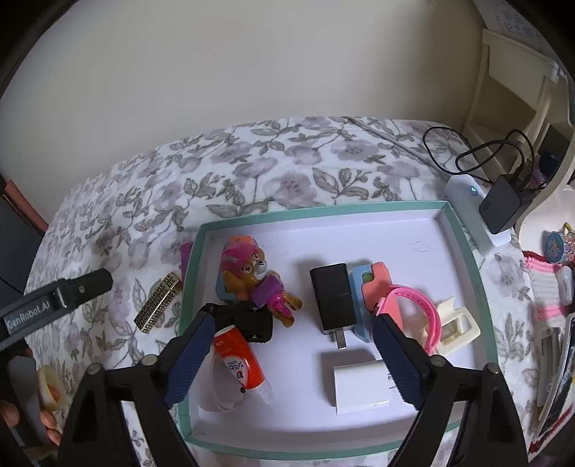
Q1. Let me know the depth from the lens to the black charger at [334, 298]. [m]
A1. Looks like 0.164 m.

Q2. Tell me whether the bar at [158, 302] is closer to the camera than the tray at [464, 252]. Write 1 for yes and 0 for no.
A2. 0

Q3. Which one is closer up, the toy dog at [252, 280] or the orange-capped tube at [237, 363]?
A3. Pretty sure it's the orange-capped tube.

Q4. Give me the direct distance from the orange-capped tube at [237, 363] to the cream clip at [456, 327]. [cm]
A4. My estimate is 19.6 cm.

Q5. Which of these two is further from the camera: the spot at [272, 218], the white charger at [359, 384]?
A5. Farther: the spot at [272, 218]

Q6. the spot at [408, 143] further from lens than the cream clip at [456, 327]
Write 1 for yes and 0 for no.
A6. 1

